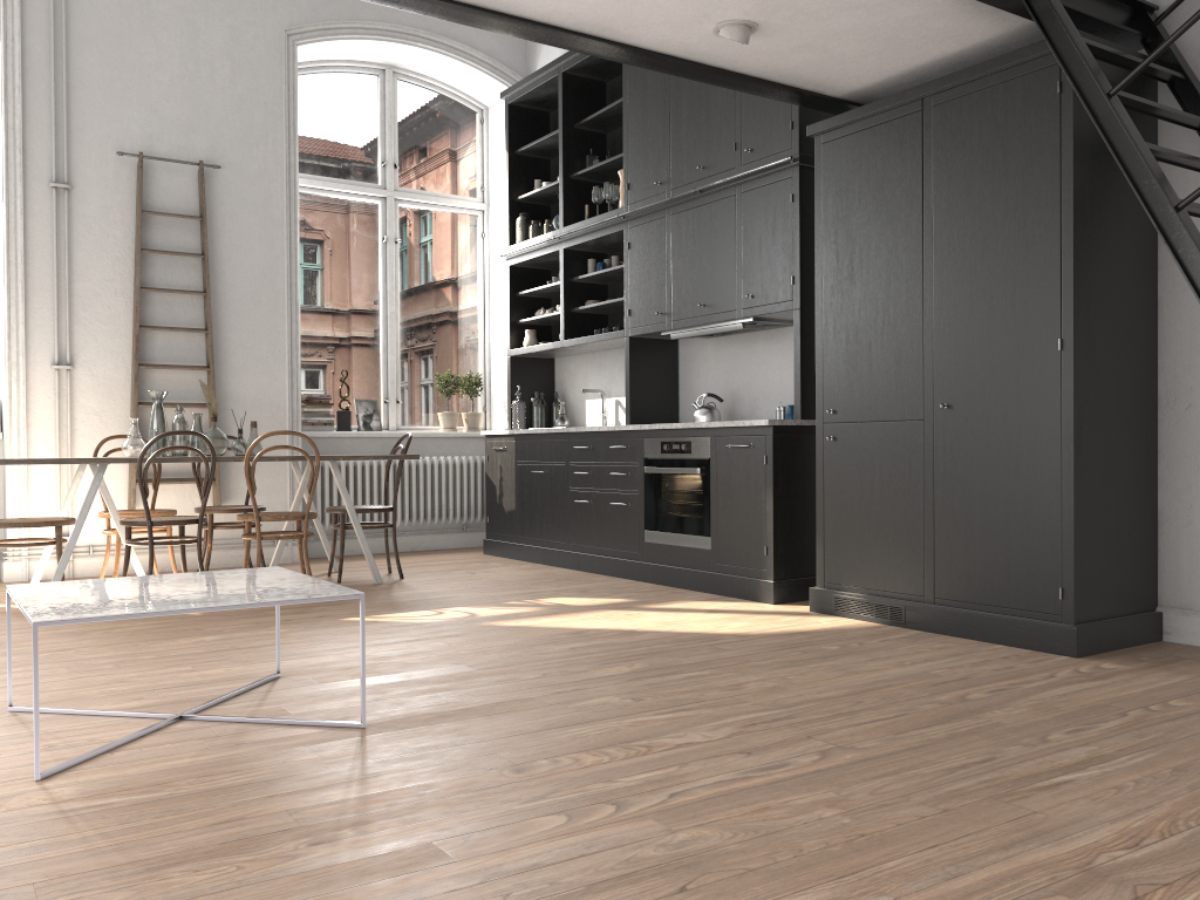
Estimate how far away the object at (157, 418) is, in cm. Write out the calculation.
Endpoints: (151, 390), (152, 439)
Physical span ≈ 29.1 cm
Span in the image = √((152 - 151)² + (439 - 390)²) = 49 px
Focal length ≈ 1040 px
Depth = focal length × physical span / span in the image = 1040 × 29.1 / 49 = 617.6 cm
